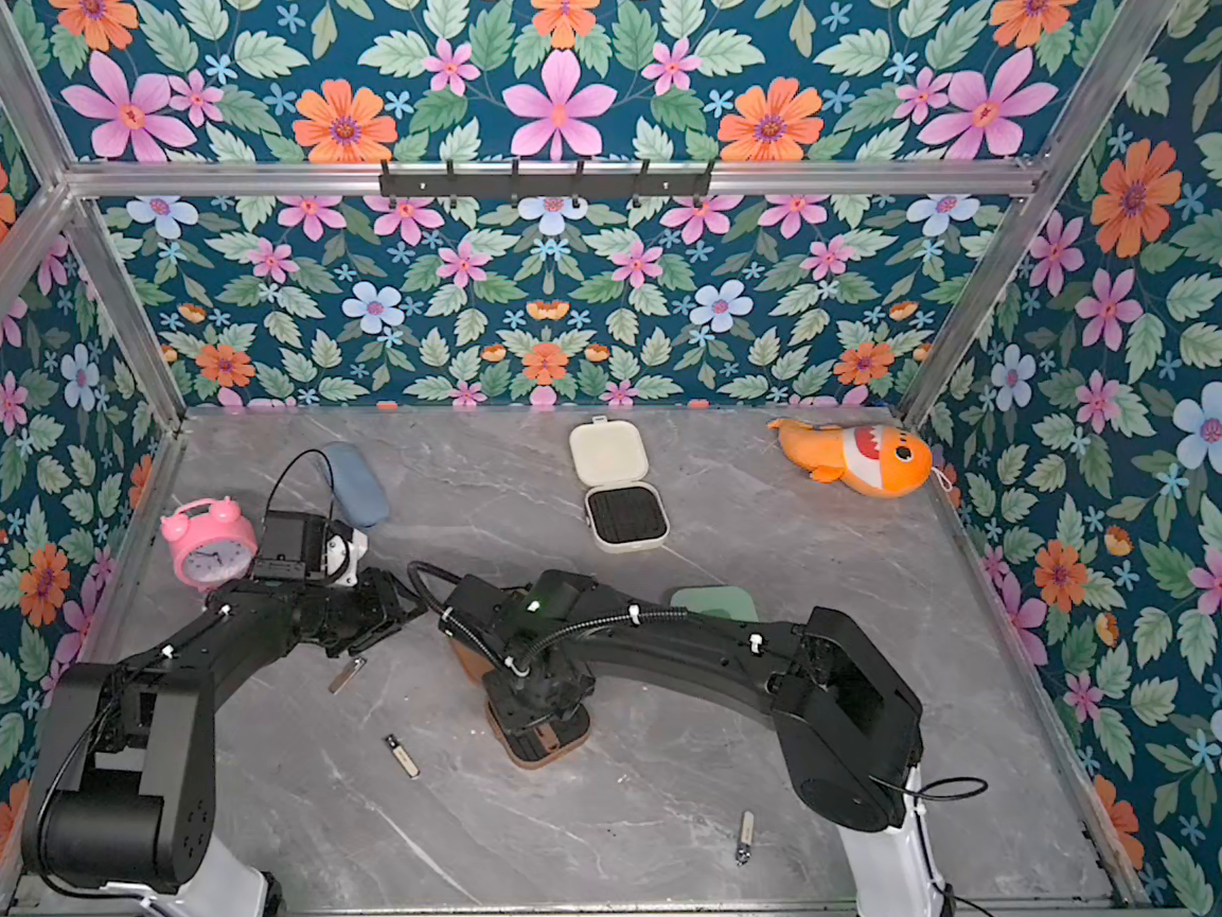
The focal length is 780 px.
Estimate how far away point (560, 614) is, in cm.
63.0
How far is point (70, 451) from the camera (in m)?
1.010
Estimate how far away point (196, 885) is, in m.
0.548
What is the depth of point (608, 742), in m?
0.900
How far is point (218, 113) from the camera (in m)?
0.899
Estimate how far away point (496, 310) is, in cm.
112.5
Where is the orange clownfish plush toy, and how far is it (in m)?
(872, 460), 1.060 m
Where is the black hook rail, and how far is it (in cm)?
(578, 184), 93.6 cm
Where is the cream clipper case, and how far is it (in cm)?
(625, 512), 109.8 cm
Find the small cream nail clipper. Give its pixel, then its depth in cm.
(413, 768), 87.5 cm
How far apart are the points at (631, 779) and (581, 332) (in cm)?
62.6
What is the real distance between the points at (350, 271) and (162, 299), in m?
0.279
